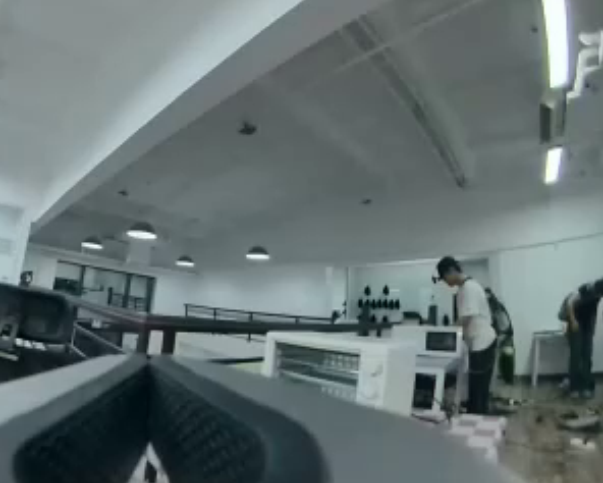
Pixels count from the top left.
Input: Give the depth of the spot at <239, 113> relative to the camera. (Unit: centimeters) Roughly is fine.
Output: 390 cm.
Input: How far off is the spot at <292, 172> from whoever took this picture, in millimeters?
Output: 5782 mm.
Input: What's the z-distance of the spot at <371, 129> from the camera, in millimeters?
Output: 4541 mm.
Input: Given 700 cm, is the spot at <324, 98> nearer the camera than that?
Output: Yes.
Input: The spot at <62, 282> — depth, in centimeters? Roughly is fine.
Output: 534 cm.
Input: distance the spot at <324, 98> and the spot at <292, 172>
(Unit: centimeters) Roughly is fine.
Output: 211 cm.
